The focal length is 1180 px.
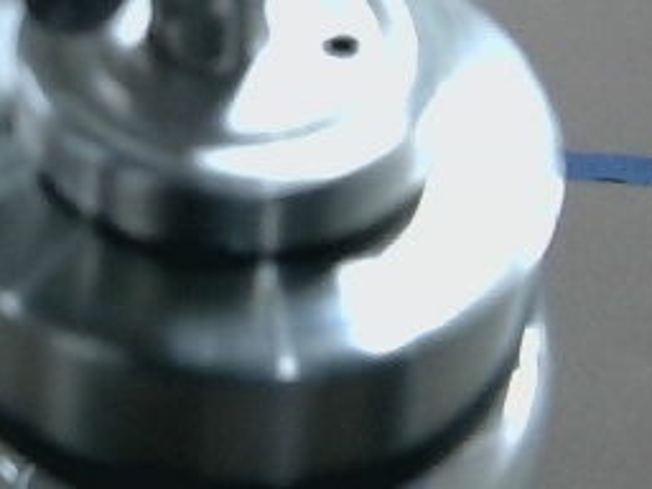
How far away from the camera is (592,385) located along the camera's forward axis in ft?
0.934

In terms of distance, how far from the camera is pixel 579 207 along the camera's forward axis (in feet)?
1.050

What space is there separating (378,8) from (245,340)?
3.3cm

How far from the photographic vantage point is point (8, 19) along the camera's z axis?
0.104m

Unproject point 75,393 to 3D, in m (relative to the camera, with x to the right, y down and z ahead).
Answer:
(-0.020, 0.012, 0.095)

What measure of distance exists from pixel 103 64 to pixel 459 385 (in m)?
0.040

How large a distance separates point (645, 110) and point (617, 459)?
11.5 cm

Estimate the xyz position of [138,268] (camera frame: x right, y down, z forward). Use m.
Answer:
(-0.015, 0.002, 0.095)

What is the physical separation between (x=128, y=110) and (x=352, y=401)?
0.029 metres

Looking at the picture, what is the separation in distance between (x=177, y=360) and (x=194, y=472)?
0.037 feet

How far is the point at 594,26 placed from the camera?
36.9 cm

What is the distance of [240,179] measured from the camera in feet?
0.303

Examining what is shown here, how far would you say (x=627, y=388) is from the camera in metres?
0.285

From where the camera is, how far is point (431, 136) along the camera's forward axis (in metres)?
0.102

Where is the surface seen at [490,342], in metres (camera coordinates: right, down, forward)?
(0.013, 0.008, 0.102)

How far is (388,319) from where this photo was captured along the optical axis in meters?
0.096

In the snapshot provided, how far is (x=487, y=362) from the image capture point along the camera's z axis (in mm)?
104

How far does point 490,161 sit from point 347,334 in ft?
0.069
